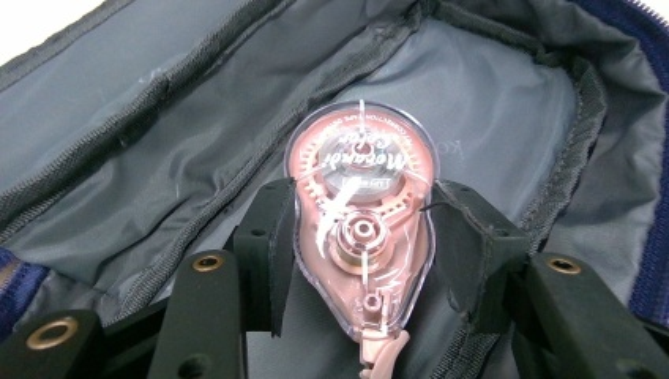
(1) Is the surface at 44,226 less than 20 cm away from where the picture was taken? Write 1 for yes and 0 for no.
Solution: 1
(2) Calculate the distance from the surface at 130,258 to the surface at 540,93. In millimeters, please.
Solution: About 169 mm
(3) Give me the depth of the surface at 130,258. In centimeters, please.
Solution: About 11.4 cm
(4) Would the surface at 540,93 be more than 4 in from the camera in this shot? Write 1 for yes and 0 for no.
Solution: 1
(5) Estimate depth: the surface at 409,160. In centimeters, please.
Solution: About 10.5 cm
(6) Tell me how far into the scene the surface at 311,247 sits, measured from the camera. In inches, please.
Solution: About 3.5 in
